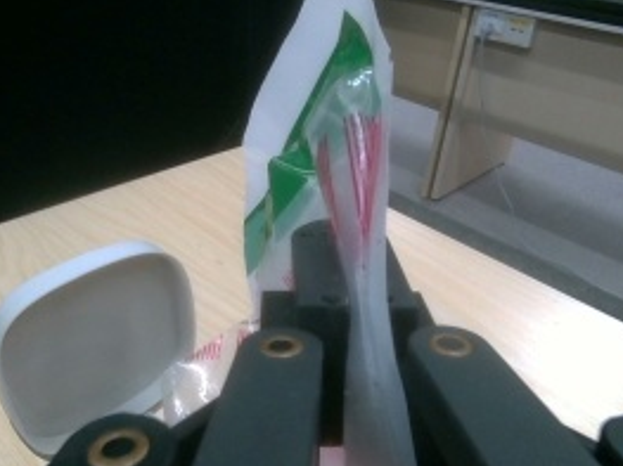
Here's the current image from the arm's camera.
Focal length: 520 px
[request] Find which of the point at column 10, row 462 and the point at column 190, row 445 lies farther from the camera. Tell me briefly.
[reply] The point at column 10, row 462, it's more distant.
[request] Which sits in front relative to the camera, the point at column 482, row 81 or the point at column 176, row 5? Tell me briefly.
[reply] The point at column 176, row 5.
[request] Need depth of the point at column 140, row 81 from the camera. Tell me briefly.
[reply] Approximately 34.1 inches.
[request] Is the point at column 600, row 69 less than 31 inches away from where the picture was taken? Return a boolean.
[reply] false
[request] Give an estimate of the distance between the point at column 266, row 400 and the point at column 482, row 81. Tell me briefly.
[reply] They're about 63.3 inches apart.
